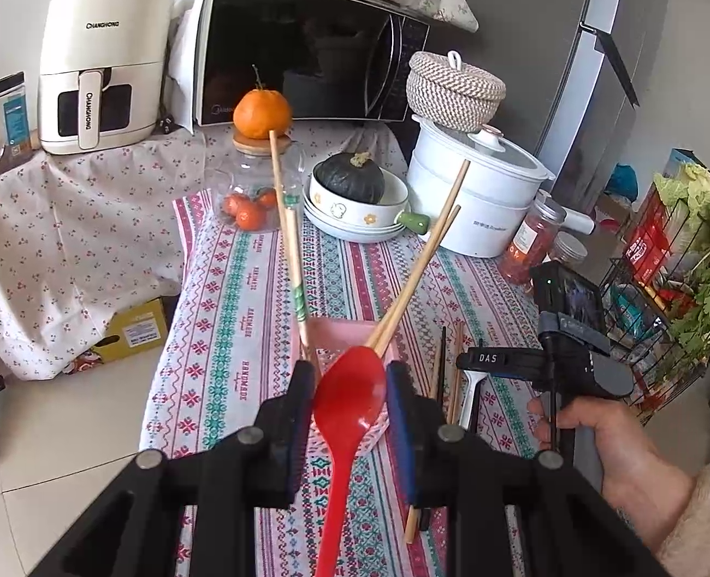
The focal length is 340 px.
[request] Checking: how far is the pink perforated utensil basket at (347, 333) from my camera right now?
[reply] 24.9 cm
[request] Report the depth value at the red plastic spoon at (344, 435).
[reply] 11.0 cm
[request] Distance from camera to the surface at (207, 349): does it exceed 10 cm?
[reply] Yes
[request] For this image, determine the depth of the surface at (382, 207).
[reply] 44.1 cm
